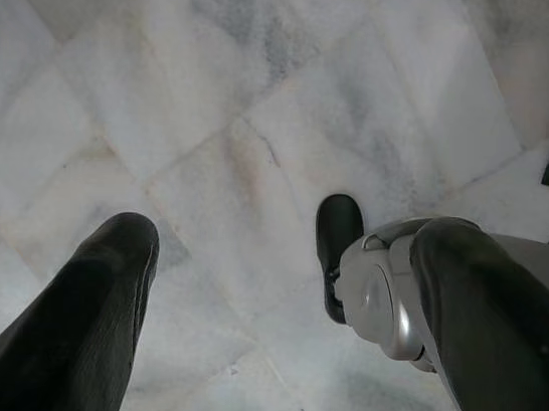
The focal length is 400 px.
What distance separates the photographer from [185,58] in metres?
0.60

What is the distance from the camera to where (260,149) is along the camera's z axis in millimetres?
598

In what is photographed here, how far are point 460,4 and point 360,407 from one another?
0.59 m

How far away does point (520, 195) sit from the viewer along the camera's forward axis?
0.57 meters

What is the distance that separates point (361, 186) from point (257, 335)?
270mm

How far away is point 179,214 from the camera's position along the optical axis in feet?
2.00

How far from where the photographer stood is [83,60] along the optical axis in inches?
23.88

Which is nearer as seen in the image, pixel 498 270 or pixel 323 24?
pixel 498 270

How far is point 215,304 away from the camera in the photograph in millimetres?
610

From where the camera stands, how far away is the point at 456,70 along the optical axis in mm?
575

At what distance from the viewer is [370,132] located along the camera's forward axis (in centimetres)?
58.7

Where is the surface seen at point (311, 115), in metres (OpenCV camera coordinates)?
(0.053, -0.129, 0.591)

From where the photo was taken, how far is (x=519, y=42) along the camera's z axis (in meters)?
0.57

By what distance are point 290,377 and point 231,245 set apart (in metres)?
0.22

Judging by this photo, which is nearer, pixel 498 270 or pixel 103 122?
pixel 498 270

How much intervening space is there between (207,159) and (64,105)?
9.38 inches

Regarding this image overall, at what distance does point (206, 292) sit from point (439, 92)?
44.5cm

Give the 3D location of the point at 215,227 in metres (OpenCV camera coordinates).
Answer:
(-0.088, 0.034, 0.607)

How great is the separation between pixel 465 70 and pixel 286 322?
43.9 centimetres

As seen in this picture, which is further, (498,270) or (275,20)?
(275,20)

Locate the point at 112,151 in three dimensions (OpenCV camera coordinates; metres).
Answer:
(-0.247, -0.082, 0.610)
